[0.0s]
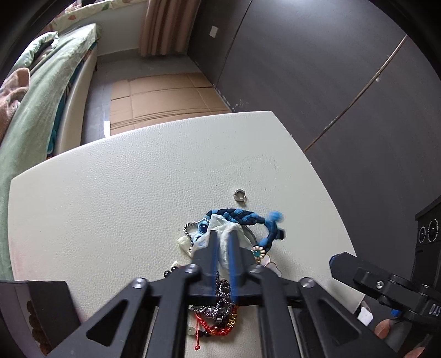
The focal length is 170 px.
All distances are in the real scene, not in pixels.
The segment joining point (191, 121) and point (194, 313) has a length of 21.5 cm.
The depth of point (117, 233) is 12.8 cm.
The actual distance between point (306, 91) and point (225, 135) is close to 51.3 cm.
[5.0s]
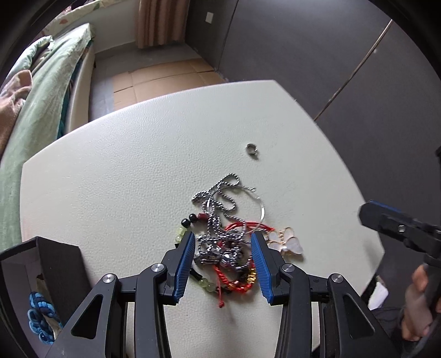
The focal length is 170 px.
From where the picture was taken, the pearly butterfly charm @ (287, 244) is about 15.0 cm away.
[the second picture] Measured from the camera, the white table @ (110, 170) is 13.9 cm away.
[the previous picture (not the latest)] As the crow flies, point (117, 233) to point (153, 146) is 10.0 cm.
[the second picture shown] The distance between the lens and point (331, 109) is 45.5 cm.
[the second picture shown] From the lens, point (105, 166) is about 13.9 cm away.
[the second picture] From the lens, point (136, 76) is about 80.8 cm away.
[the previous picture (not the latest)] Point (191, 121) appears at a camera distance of 20.6 cm.
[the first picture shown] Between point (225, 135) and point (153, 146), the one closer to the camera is point (153, 146).
